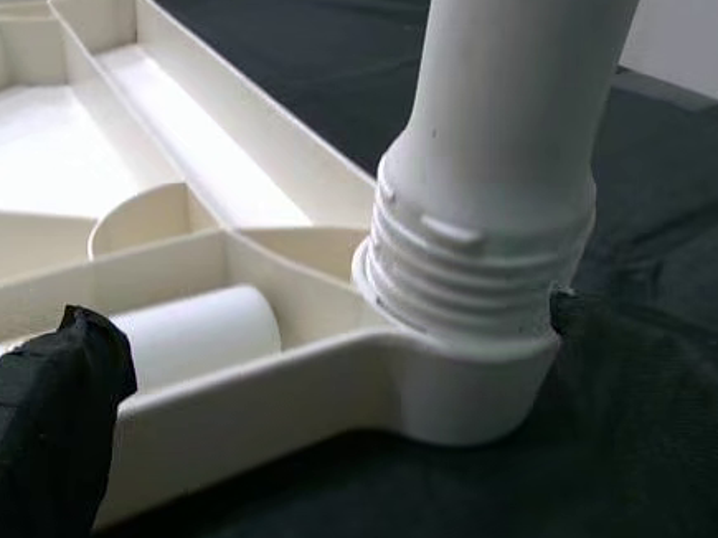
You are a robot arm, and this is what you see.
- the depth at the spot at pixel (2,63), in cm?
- The camera is 32.1 centimetres from the spot at pixel (2,63).
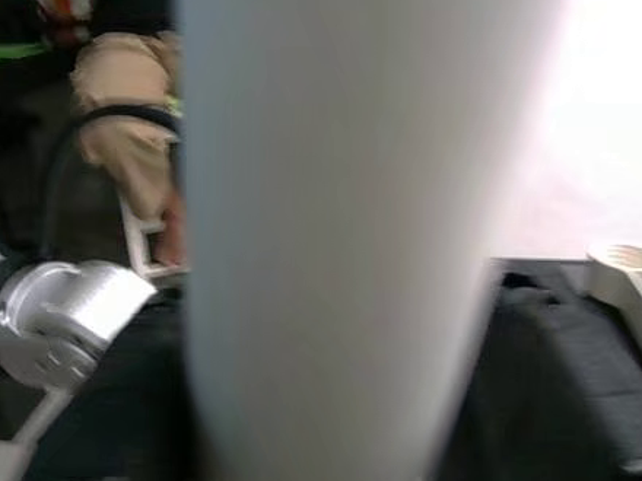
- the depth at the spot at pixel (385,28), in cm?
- The camera is 5.3 centimetres from the spot at pixel (385,28).
